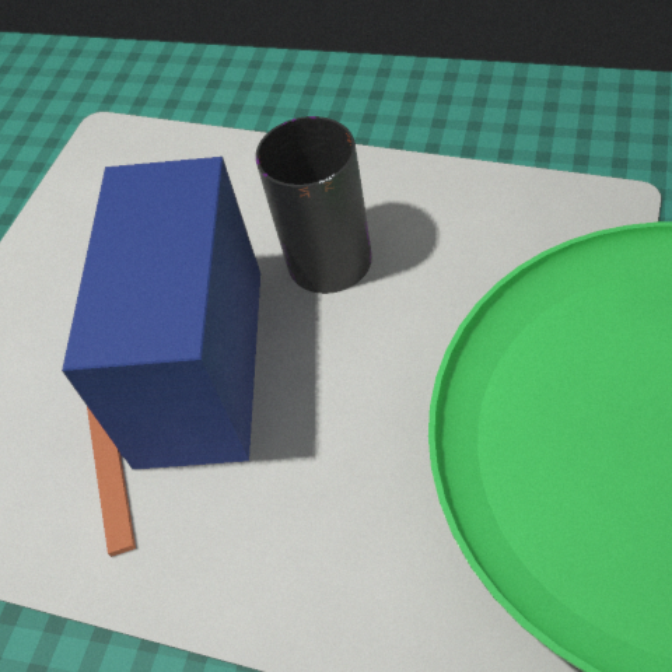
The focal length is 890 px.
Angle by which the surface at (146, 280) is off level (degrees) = 0
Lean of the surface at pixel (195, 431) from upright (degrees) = 0
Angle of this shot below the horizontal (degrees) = 54
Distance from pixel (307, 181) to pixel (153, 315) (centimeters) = 16
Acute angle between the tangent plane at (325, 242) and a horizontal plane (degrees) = 89
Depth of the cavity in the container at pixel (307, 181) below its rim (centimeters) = 8
